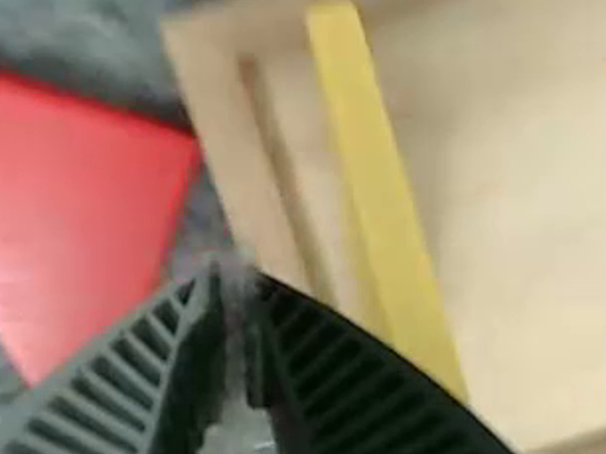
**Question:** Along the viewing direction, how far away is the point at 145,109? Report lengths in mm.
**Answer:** 162 mm

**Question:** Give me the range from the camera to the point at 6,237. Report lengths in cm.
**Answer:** 16.2 cm

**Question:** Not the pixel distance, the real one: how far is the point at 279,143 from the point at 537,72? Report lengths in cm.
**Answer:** 4.8 cm

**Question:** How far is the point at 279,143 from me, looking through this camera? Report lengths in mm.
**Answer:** 161 mm

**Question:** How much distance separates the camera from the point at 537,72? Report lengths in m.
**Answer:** 0.159 m

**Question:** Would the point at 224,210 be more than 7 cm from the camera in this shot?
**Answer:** yes

